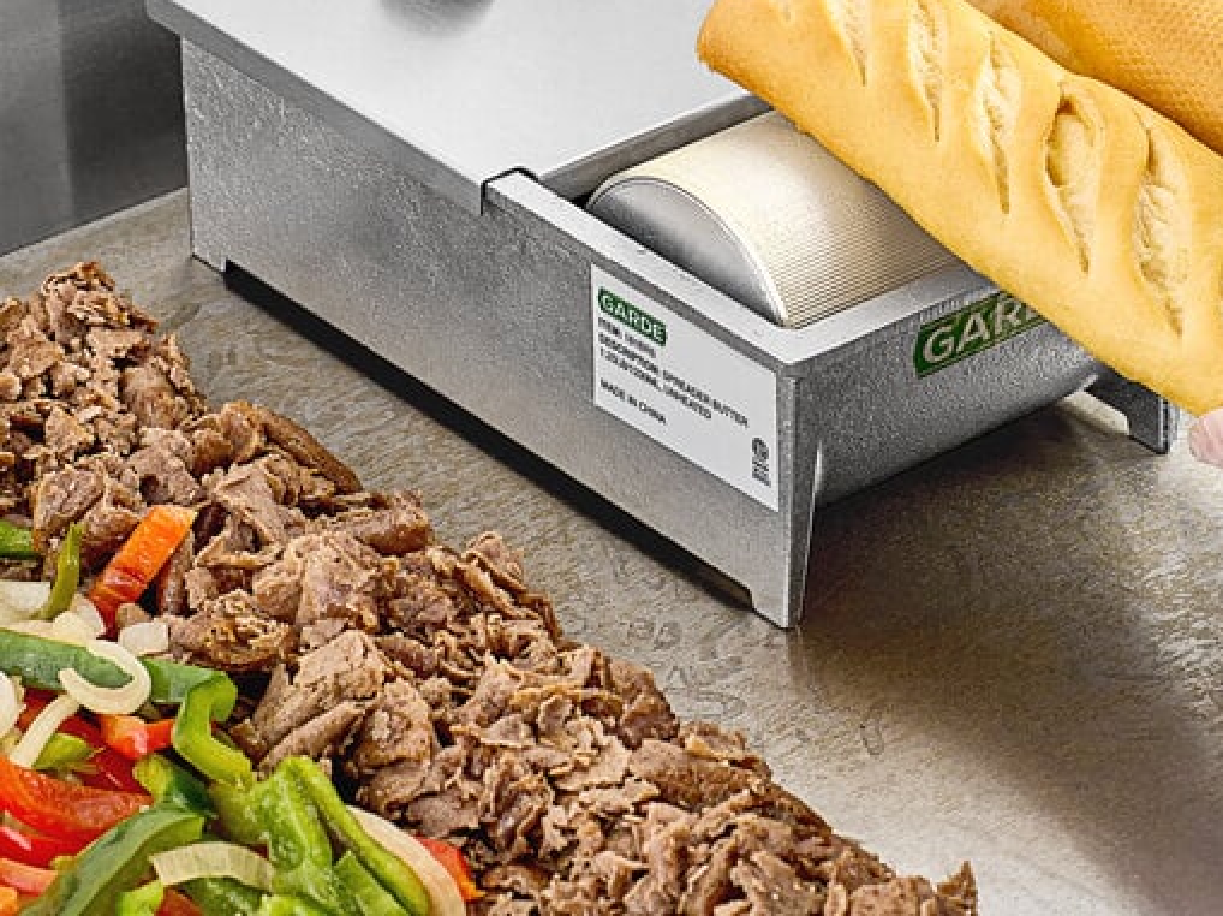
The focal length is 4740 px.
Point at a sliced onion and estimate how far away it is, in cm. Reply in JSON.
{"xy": [215, 864], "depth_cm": 114.6}
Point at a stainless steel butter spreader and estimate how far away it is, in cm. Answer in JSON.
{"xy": [500, 164], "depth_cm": 130.3}
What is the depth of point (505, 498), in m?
1.326
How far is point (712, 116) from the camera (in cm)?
133.0
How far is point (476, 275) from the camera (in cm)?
131.7
